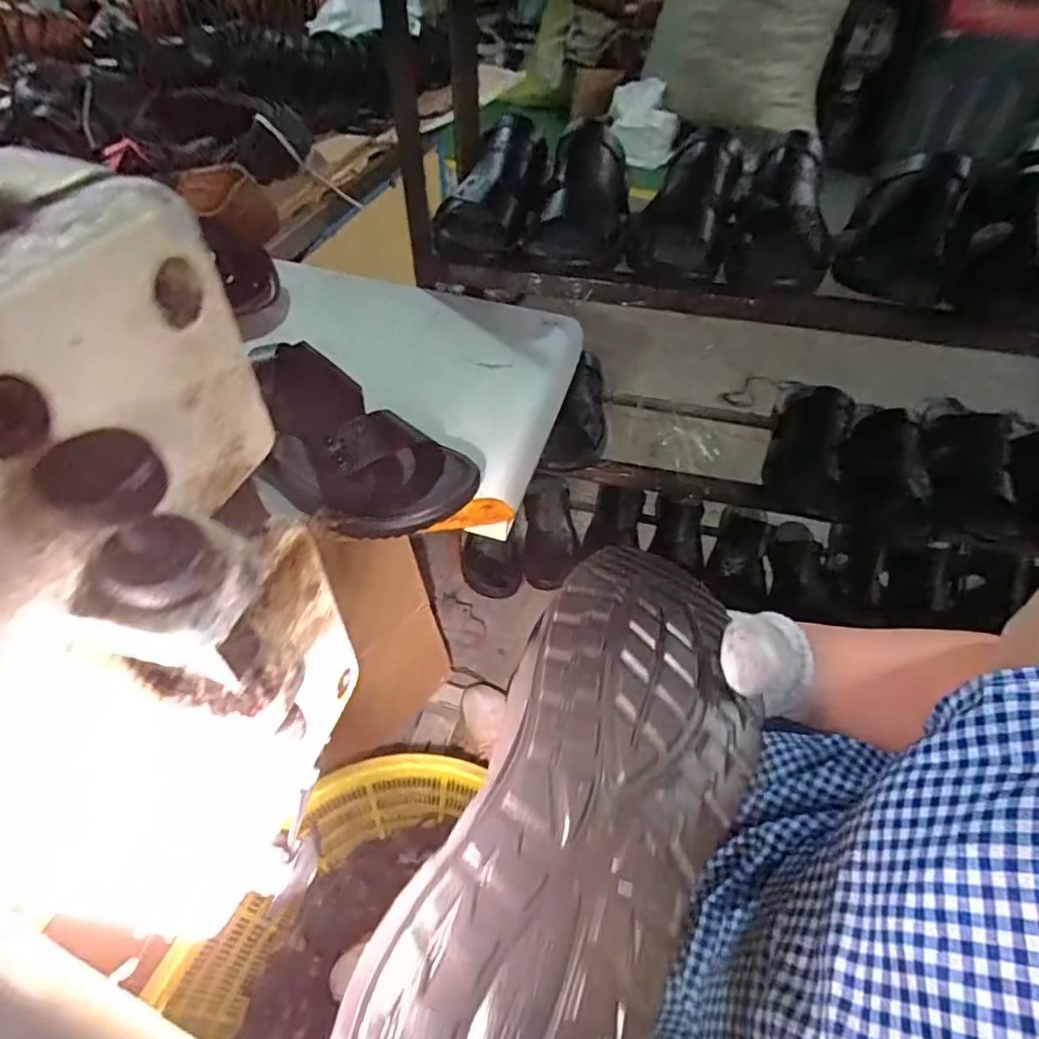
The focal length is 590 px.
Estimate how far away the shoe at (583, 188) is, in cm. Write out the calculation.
Edge pixels: (605, 122), (556, 274)
Real size parallel to the image plane ≈ 18.5 cm
Apparent size = √((605 − 556)² + (274 − 122)²) = 160 px
Depth = focal length × real size / apparent size = 590 × 18.5 / 160 = 68.2 cm
